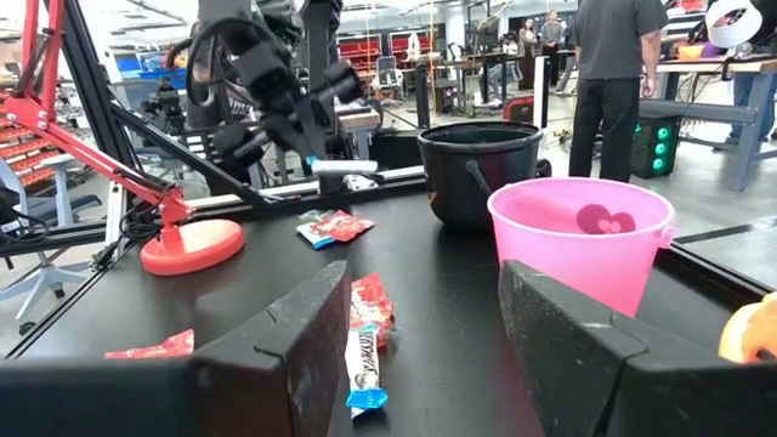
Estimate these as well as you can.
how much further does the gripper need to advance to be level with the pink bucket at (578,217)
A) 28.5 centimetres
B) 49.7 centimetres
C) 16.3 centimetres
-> A) 28.5 centimetres
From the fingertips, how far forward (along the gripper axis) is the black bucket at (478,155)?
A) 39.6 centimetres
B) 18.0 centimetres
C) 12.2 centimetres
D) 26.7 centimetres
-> A) 39.6 centimetres
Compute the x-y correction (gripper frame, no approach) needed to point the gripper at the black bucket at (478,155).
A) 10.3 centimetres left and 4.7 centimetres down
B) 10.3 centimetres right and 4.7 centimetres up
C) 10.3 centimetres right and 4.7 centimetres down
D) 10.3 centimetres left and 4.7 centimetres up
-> C) 10.3 centimetres right and 4.7 centimetres down
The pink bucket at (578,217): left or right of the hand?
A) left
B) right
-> B) right
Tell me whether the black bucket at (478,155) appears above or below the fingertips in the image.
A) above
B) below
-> A) above
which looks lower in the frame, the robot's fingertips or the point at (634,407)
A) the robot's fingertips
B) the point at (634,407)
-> B) the point at (634,407)
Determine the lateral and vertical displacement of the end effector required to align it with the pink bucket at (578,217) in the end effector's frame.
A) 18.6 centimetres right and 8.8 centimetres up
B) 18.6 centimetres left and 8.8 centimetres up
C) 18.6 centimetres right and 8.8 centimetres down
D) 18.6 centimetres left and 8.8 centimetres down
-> C) 18.6 centimetres right and 8.8 centimetres down
